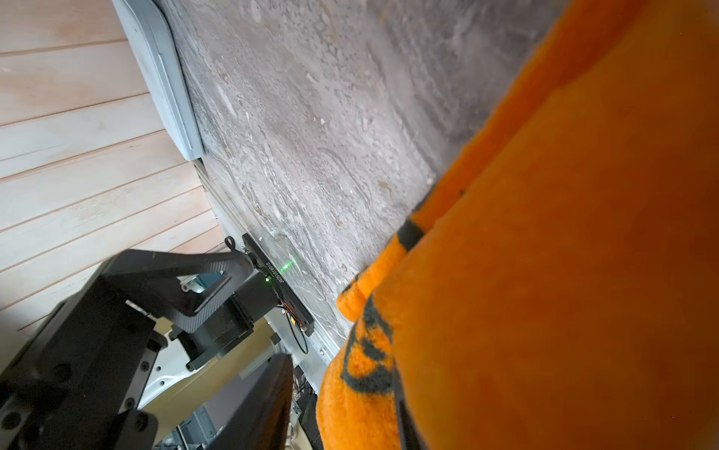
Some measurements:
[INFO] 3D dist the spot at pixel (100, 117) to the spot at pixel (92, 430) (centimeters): 39.6
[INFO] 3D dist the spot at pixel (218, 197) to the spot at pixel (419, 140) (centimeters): 46.3
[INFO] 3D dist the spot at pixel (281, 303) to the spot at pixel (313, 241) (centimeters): 20.8
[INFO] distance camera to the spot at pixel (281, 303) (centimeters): 39.8
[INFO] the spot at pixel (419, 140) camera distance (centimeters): 9.8
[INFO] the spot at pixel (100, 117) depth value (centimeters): 34.6
